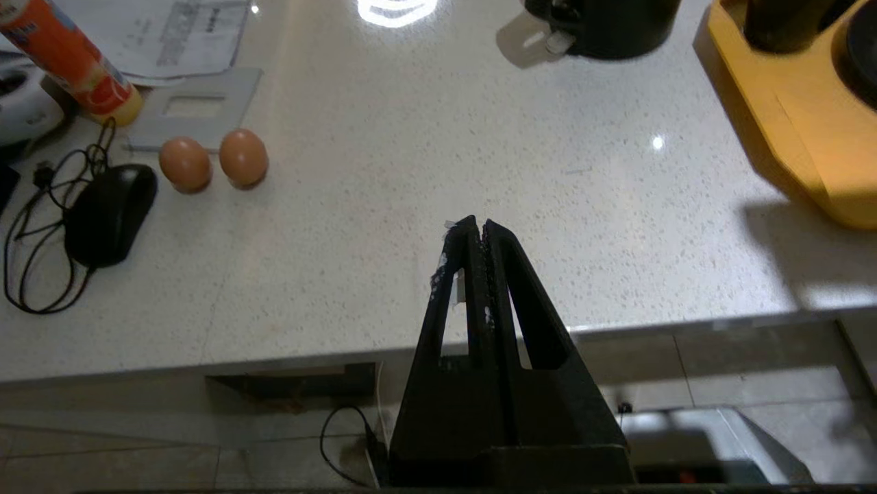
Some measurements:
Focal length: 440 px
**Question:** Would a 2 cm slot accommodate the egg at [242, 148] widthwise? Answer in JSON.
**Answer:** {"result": false}

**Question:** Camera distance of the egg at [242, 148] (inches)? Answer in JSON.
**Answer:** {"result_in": 17.3}

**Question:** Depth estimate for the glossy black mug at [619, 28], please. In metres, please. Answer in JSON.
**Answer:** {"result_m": 0.448}

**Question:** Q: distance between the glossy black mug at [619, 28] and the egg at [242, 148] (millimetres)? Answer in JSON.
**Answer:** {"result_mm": 399}

